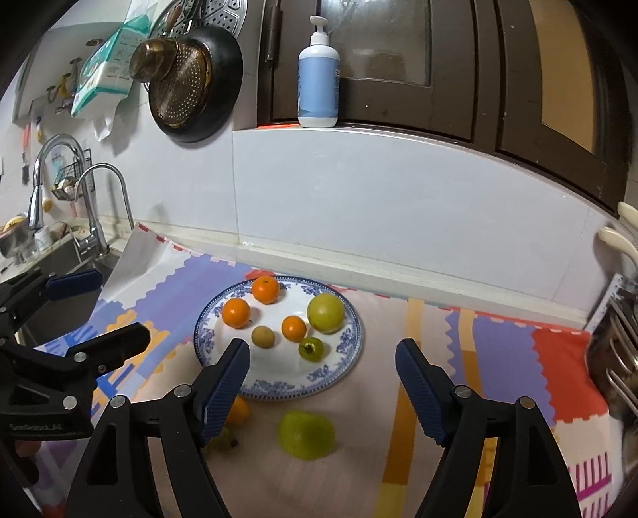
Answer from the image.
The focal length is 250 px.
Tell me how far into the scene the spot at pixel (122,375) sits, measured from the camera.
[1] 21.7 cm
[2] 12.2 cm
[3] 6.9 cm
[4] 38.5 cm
1
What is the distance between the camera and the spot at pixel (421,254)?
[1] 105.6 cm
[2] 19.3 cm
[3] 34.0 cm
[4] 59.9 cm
3
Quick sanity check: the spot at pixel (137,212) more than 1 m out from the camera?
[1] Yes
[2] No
2
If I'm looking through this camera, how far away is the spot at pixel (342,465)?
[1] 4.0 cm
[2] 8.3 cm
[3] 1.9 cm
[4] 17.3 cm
4
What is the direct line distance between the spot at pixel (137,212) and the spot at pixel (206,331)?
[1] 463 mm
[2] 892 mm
1
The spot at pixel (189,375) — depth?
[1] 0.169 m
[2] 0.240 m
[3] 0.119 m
2
